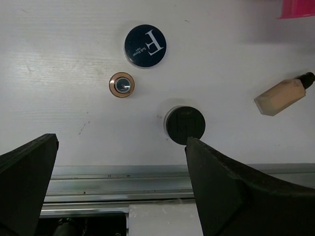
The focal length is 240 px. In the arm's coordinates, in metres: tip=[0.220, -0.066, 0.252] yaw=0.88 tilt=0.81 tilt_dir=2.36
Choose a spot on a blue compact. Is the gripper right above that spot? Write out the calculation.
Blue compact: pixel (145, 45)
Where the gripper would land: (112, 112)
Offset right in the picture ≈ 0.048 m
Offset up in the picture ≈ 0.102 m
Picture right, in the arm's axes = (cos(yaw), sin(yaw)) = (cos(0.88), sin(0.88)) = (0.637, 0.771)
Picture up, in the arm's axes = (-sin(yaw), cos(yaw)) = (-0.771, 0.637)
Move = offset right × picture right + offset up × picture up = 0.048 × (0.637, 0.771) + 0.102 × (-0.771, 0.637) = (-0.048, 0.102) m
New position = tip + move = (0.220, -0.066) + (-0.048, 0.102) = (0.172, 0.036) m
Length of the move = √((-0.048)² + 0.102²) = 0.113 m
Lined up (within 0.02 m)? 0.113 ≥ 0.02, so no
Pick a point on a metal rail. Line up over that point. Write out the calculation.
Metal rail: pixel (117, 179)
Where the gripper would land: (112, 112)
Offset right in the picture ≈ 0.010 m
Offset up in the picture ≈ -0.117 m
Picture right, in the arm's axes = (cos(yaw), sin(yaw)) = (cos(0.88), sin(0.88)) = (0.637, 0.771)
Picture up, in the arm's axes = (-sin(yaw), cos(yaw)) = (-0.771, 0.637)
Move = offset right × picture right + offset up × picture up = 0.010 × (0.637, 0.771) + (-0.117) × (-0.771, 0.637) = (0.097, -0.067) m
New position = tip + move = (0.220, -0.066) + (0.097, -0.067) = (0.317, -0.133) m
Length of the move = √(0.097² + (-0.067)²) = 0.118 m
Lined up before the move (within 0.02 m)? 0.118 ≥ 0.02, so no
